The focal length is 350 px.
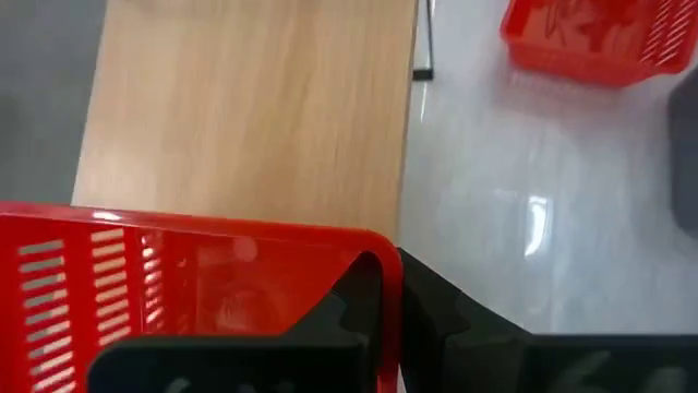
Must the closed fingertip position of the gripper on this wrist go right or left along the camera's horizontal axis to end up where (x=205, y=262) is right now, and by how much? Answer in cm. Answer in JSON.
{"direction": "left", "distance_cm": 8.4}

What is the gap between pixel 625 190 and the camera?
280 mm

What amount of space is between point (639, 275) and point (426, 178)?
0.183 metres

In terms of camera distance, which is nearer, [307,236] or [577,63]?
[307,236]

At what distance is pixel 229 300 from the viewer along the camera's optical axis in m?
0.174

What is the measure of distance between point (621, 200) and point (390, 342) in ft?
0.947

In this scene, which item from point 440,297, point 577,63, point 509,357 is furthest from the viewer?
point 577,63

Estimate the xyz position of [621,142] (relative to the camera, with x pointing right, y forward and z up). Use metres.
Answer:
(0.219, 0.284, 0.047)

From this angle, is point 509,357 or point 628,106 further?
point 628,106

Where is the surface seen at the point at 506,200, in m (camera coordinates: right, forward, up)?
(0.133, 0.304, 0.000)

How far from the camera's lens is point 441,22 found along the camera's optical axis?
1.105 ft

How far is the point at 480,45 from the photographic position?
324 millimetres

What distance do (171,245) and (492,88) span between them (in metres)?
0.285

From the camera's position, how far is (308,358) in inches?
1.39

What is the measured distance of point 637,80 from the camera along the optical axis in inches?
10.41

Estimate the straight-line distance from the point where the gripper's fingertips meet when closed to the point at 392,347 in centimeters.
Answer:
3.1

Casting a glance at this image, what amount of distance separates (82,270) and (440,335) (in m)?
0.158

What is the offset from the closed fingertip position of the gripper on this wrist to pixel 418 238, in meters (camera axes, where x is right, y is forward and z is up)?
(0.050, 0.212, -0.016)

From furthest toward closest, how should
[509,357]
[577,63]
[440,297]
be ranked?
[577,63] > [440,297] > [509,357]

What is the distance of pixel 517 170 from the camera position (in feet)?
0.996

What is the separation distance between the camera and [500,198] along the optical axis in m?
0.305

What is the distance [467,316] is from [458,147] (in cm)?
27.3

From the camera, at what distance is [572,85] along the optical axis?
0.976ft

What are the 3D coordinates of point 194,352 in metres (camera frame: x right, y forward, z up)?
(-0.016, 0.035, -0.015)

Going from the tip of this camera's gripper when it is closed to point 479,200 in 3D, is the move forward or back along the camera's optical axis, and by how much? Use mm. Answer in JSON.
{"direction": "forward", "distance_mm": 200}

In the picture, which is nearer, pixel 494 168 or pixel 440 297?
pixel 440 297

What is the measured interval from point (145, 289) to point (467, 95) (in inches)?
11.43
